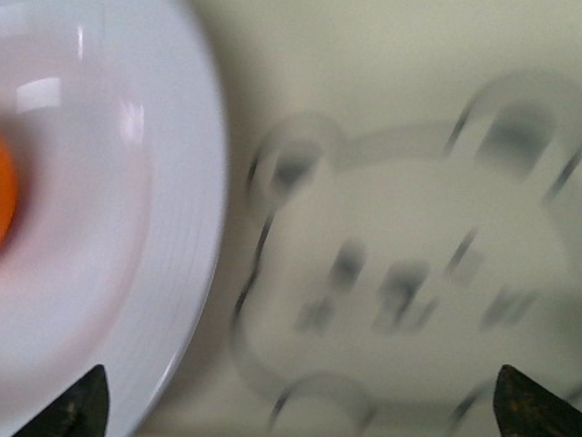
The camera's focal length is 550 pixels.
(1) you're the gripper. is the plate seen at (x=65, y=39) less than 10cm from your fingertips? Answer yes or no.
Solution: no
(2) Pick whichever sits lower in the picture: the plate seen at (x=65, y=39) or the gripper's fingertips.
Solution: the gripper's fingertips
